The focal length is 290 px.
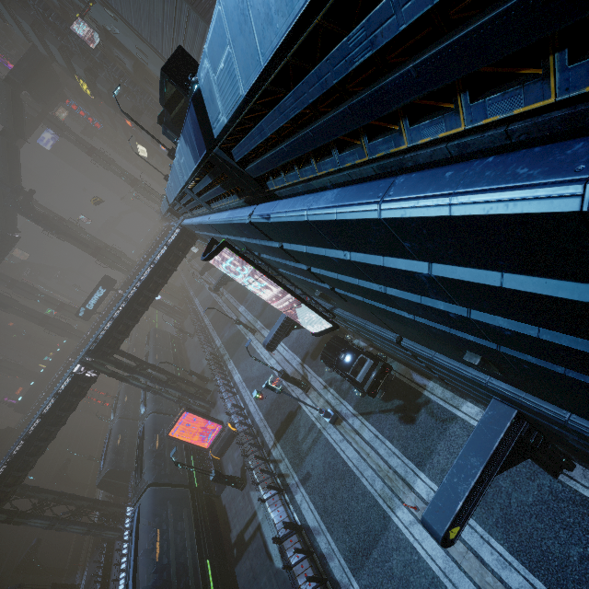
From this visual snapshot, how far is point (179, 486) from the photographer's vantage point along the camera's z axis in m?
20.0

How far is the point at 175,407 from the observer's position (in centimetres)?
2917

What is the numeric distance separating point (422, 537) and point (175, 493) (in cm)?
1582

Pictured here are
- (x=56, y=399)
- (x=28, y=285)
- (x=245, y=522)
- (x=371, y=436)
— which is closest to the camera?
(x=371, y=436)

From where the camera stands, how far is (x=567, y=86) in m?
1.44

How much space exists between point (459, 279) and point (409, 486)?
12897 mm

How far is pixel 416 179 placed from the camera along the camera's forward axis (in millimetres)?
2510

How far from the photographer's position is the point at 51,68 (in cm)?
4800

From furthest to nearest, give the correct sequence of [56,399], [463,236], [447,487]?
1. [56,399]
2. [447,487]
3. [463,236]

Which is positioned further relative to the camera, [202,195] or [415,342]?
[202,195]

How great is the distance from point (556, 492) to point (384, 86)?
12882 millimetres

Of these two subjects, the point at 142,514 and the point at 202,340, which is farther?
the point at 202,340

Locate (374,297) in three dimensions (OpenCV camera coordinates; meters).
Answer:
(1.56, 0.06, 5.77)

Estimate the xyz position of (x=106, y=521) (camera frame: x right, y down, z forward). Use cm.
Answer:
(-1725, 2080, 2700)

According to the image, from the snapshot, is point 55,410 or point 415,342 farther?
point 55,410

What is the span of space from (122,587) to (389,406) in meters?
25.5

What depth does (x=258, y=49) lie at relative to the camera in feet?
8.88

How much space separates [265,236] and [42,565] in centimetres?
4753

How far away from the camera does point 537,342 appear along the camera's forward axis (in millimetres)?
3090

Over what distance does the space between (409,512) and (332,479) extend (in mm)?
4239

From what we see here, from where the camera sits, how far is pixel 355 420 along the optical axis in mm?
15977

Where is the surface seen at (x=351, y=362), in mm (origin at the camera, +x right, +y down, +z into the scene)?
(3021, 3610, 15719)

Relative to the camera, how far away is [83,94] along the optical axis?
60.5 meters
